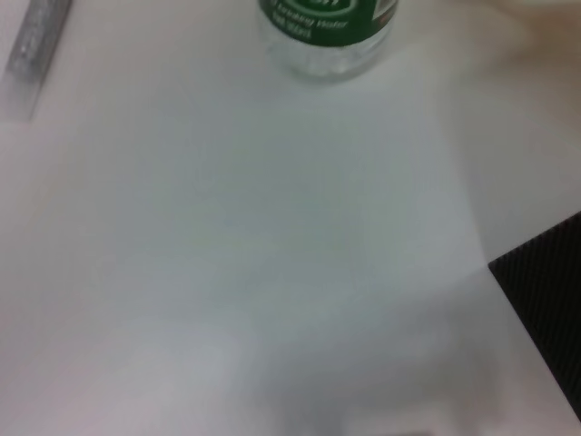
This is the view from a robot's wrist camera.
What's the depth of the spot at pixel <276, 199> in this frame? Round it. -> 9 inches
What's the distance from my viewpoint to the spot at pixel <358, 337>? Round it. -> 8 inches
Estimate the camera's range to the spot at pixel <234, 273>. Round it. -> 9 inches
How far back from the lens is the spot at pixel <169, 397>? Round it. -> 8 inches
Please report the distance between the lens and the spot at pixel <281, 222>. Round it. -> 9 inches
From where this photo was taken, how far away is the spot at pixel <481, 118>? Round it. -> 10 inches
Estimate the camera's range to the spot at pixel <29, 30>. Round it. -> 9 inches
